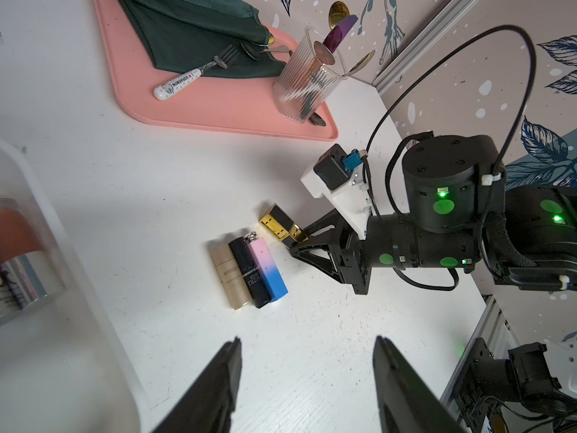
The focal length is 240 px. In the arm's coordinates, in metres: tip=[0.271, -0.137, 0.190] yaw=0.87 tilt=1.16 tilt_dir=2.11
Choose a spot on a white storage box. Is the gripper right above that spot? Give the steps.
White storage box: at (66, 384)
Spot straight below the gripper: (189, 368)
Offset right in the picture ≈ -0.079 m
Offset up in the picture ≈ -0.010 m
Picture right, in the arm's axes = (cos(yaw), sin(yaw)) = (cos(0.87), sin(0.87)) = (0.645, 0.764)
Picture up, in the arm's axes = (-sin(yaw), cos(yaw)) = (-0.764, 0.645)
Move = offset right × picture right + offset up × picture up = -0.079 × (0.645, 0.764) + (-0.010) × (-0.764, 0.645) = (-0.043, -0.067) m
New position = tip + move = (0.271, -0.137) + (-0.043, -0.067) = (0.228, -0.204) m
Distance to move = √((-0.043)² + (-0.067)²) = 0.080 m
Lined up (within 0.02 m)? 0.080 ≥ 0.02, so no
